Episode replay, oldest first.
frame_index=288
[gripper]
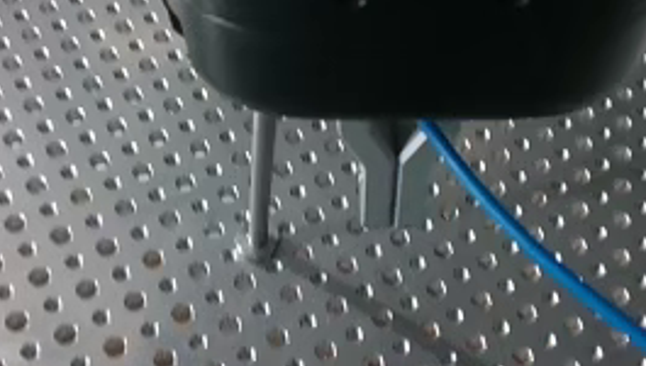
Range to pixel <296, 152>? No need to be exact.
35 centimetres
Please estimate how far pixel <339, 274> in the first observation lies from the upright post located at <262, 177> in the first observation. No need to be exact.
7 centimetres
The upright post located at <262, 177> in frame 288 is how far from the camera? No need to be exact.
27 centimetres
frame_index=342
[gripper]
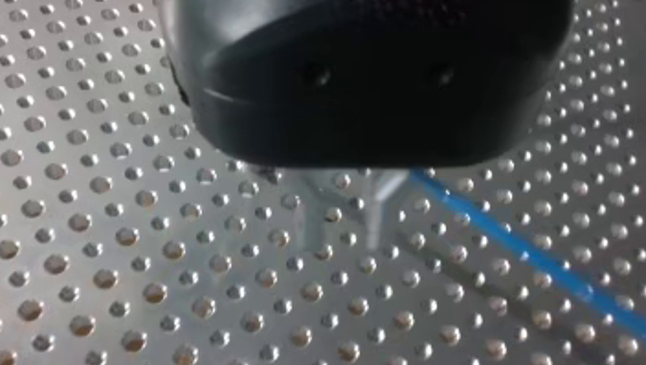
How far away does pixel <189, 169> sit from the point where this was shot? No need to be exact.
25 centimetres
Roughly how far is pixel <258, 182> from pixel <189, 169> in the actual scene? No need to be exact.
3 centimetres
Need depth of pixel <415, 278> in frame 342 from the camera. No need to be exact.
24 centimetres
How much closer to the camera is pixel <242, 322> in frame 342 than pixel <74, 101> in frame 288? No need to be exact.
13 centimetres
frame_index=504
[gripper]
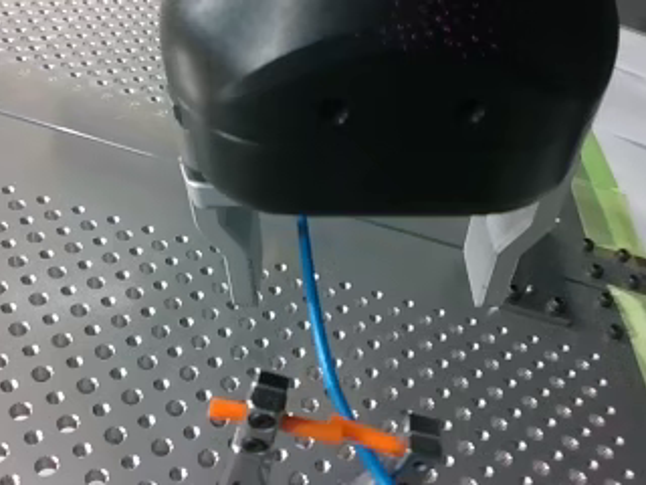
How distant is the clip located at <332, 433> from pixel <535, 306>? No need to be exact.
32 centimetres
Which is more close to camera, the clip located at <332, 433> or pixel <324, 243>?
The clip located at <332, 433>
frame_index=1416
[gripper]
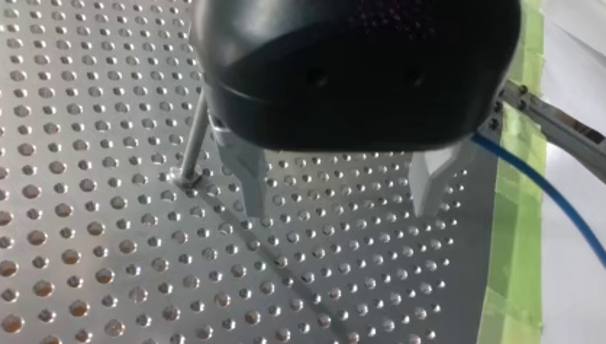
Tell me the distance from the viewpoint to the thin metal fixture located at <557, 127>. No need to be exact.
49 centimetres
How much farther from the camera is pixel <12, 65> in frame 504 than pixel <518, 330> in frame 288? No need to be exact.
13 centimetres
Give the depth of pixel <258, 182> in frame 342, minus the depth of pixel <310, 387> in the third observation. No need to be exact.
-5 centimetres
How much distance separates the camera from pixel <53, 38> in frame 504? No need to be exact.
48 centimetres
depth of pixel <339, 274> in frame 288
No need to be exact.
32 centimetres
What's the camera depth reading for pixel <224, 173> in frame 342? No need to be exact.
26 centimetres
